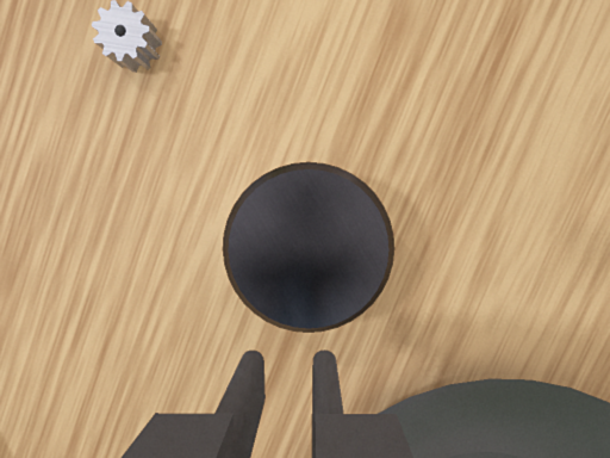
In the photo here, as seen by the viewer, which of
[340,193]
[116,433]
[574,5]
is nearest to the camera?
[340,193]

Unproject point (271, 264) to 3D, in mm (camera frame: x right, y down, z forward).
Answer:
(-16, 17, 143)

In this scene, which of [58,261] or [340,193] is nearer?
[340,193]

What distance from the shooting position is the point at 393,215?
0.176m

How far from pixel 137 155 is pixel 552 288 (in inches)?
10.18

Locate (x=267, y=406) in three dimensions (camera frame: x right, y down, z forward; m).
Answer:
(-0.024, 0.111, 0.186)

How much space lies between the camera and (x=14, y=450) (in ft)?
0.625

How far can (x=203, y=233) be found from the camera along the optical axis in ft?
0.583

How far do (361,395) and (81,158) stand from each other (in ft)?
0.725

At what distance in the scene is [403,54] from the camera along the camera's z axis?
0.168 metres

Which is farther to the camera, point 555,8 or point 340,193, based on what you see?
point 555,8

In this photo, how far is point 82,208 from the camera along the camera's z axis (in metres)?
0.177

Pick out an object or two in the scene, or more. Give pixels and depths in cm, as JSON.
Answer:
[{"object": "can", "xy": [307, 247], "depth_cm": 14.2}, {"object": "gear", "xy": [135, 39], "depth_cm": 15.6}]

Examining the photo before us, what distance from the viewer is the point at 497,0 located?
16.5cm

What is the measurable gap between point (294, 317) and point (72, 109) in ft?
0.572

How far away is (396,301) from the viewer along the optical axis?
0.180 metres

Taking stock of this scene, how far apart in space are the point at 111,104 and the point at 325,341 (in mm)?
189

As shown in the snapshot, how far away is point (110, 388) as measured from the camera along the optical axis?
18.6 centimetres
